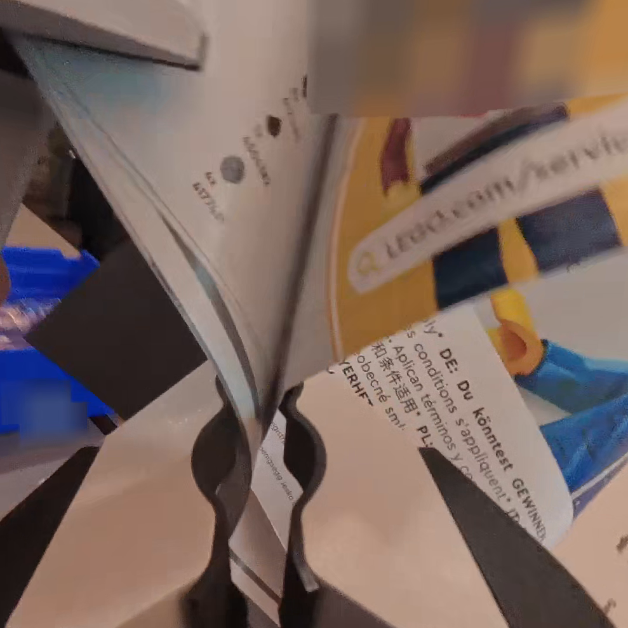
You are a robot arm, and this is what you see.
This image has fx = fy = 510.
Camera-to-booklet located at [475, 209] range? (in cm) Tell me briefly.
Maybe 8.2cm.

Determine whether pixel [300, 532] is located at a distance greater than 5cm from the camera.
yes

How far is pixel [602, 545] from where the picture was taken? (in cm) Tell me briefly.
About 19.6cm.

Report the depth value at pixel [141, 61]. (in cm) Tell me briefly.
The depth is 7.9cm.

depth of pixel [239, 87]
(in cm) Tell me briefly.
It's roughly 8.7cm from the lens.

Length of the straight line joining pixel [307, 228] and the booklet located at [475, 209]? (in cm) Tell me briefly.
Around 3.1cm, point to point.

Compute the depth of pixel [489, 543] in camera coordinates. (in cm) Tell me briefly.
About 7.5cm.

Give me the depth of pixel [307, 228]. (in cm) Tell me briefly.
Depth: 10.1cm.

